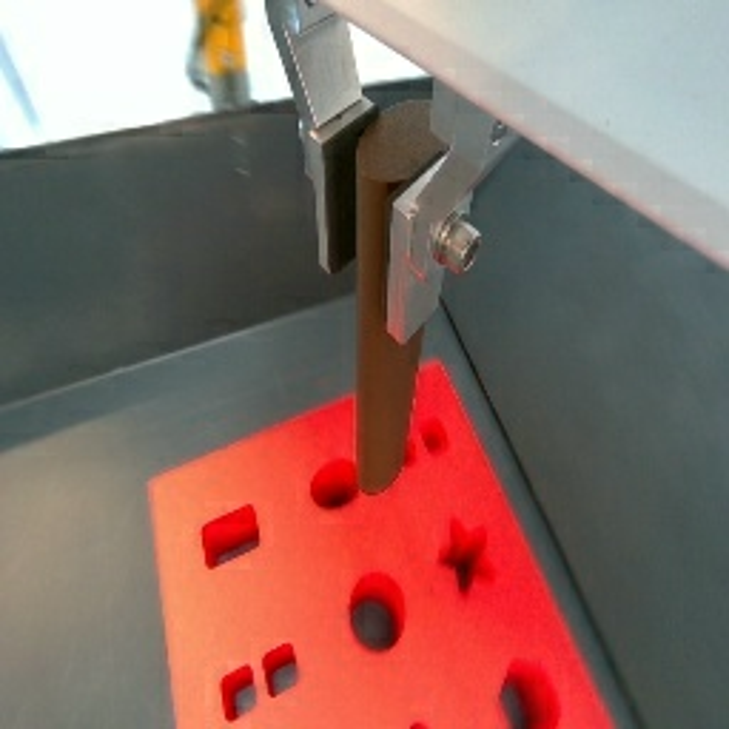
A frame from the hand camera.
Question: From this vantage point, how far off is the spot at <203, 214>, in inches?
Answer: The depth is 14.5 in.

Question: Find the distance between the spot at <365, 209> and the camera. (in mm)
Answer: 134 mm or so.

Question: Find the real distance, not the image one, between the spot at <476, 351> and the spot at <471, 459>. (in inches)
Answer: They're about 4.7 in apart.

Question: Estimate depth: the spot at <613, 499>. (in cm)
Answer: Looks like 32.8 cm.

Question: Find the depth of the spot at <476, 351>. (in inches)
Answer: The camera is 16.7 in from the spot at <476, 351>.

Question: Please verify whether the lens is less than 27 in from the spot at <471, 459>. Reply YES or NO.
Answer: YES.

